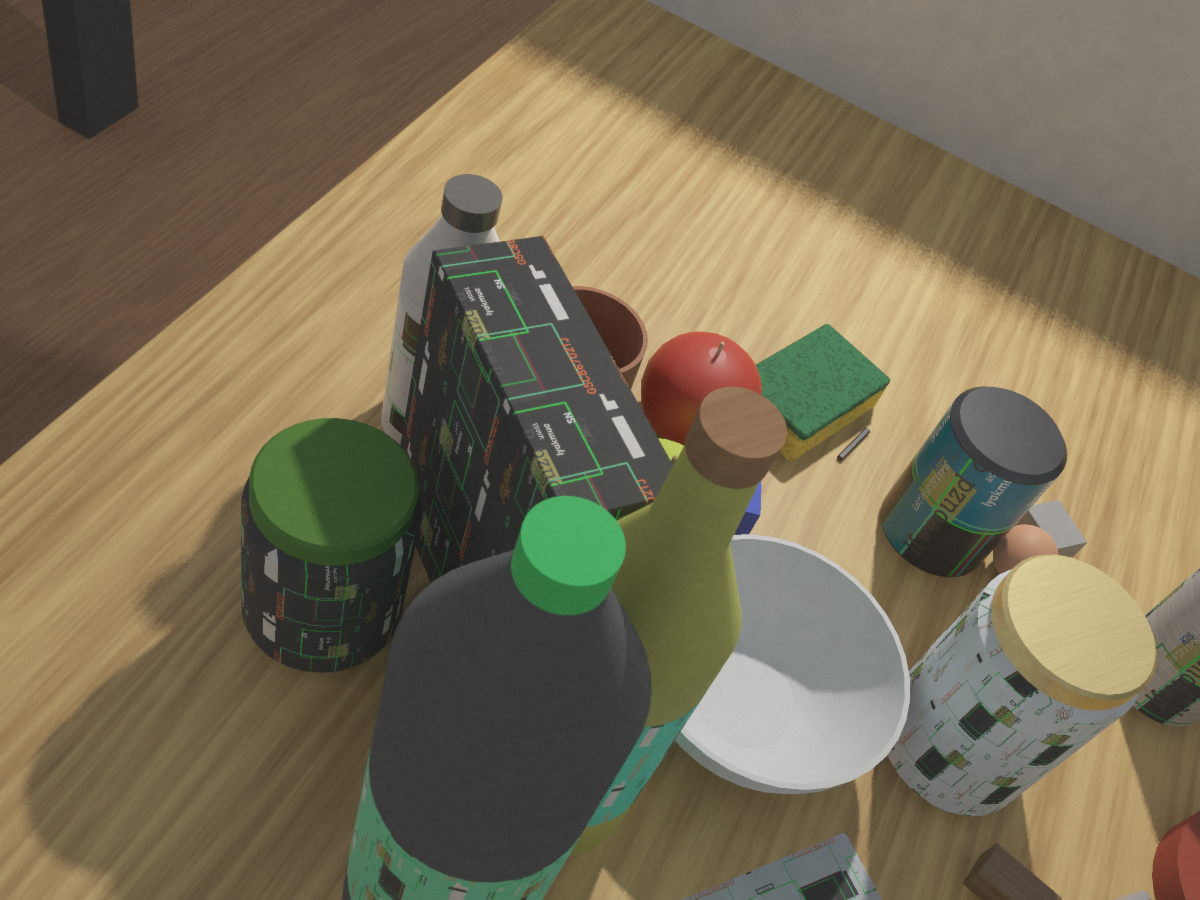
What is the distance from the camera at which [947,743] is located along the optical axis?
0.62 meters

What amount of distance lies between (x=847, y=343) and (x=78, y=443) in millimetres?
503

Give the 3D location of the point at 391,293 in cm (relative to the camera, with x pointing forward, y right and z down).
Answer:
(80.5, -14.1, -10.6)

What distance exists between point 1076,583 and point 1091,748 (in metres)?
0.17

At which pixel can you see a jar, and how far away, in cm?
(1021, 683), 56.7 cm

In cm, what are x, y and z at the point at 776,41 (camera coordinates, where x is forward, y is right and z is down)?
(107.9, 16.0, -37.1)

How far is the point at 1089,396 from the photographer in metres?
0.91

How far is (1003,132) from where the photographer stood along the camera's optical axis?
103.8cm

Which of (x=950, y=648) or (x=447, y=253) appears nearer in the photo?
(x=447, y=253)

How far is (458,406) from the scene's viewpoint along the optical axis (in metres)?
0.57

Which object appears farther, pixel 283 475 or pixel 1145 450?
pixel 1145 450

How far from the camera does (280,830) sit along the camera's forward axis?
0.57 meters

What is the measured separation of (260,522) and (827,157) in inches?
25.98

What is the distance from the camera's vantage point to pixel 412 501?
0.56m

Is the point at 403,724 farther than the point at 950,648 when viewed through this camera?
No

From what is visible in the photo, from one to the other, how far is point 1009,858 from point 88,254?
1.70 meters

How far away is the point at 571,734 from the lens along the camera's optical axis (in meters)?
0.36

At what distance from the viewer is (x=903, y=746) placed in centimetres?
65.2
